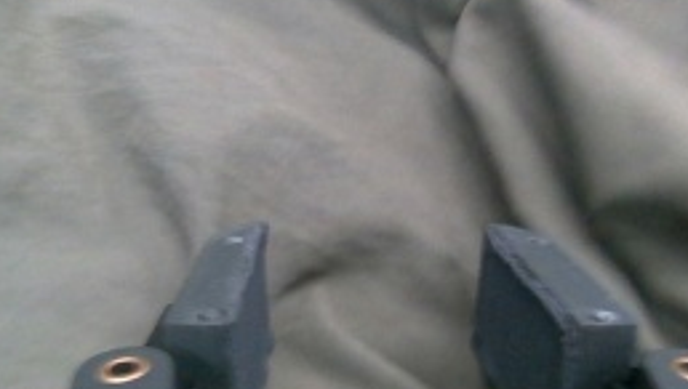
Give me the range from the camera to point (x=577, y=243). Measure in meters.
Approx. 0.124 meters

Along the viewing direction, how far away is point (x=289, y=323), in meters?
Approx. 0.112 meters

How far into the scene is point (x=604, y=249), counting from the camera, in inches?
Approx. 5.0 inches

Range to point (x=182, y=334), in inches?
Approx. 2.8 inches

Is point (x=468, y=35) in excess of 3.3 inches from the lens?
Yes

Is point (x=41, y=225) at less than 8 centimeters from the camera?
No

